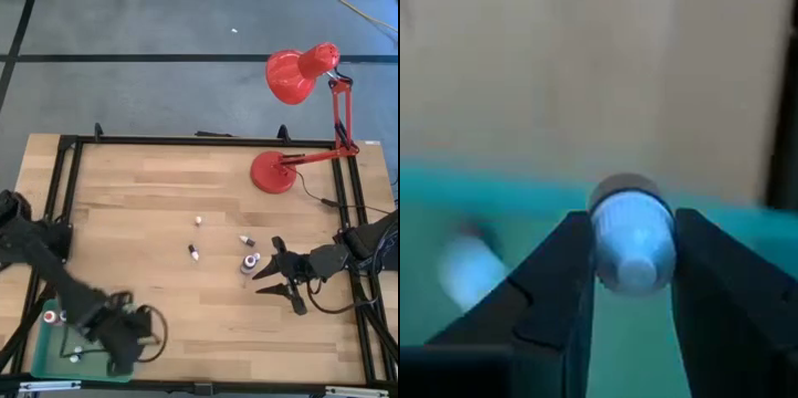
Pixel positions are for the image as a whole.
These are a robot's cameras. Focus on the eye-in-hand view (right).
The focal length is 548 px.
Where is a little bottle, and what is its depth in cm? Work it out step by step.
Location: (630, 236)
Opposite edges: (595, 238), (672, 231)
Size in pixels = √((672 − 595)² + (238 − 231)²) = 77 px
Physical size ≈ 1.3 cm
Depth = focal length × physical size ÷ size in pixels = 548 × 1.3 ÷ 77 = 9.3 cm
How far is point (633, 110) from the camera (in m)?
0.20
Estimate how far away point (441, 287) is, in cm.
19.8
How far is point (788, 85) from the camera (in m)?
0.22
